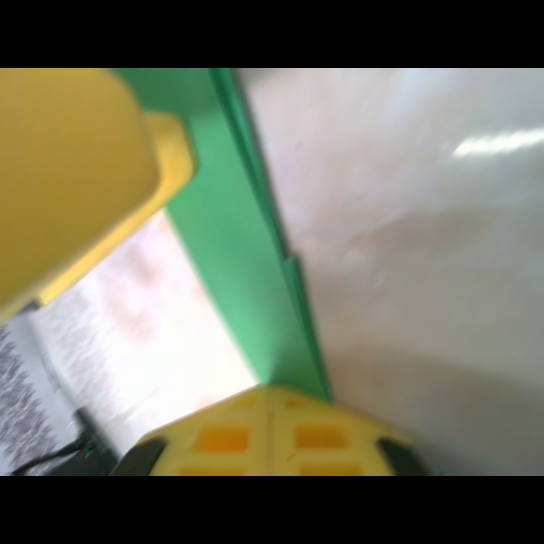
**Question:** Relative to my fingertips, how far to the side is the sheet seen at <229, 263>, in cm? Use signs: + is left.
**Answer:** 1.2

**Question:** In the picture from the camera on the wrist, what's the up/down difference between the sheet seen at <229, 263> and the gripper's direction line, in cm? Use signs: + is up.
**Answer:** 3.7

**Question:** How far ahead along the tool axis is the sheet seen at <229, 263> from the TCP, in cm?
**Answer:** 1.1

